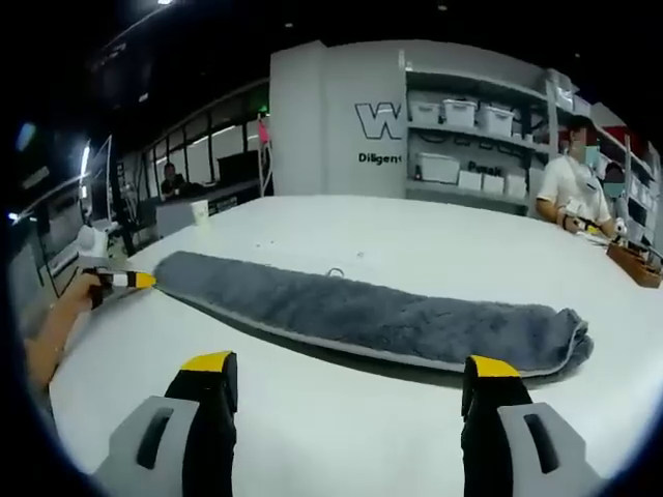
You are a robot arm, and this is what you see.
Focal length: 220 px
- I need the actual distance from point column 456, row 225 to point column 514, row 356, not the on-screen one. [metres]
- 0.492 metres
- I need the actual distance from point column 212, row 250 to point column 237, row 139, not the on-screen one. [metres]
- 3.750 metres
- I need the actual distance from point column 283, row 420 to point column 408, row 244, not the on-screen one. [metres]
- 0.406 metres
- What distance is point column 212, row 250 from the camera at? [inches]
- 18.4 inches
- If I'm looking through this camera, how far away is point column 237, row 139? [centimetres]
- 315.9 centimetres
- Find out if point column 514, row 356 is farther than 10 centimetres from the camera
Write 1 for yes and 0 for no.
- 1
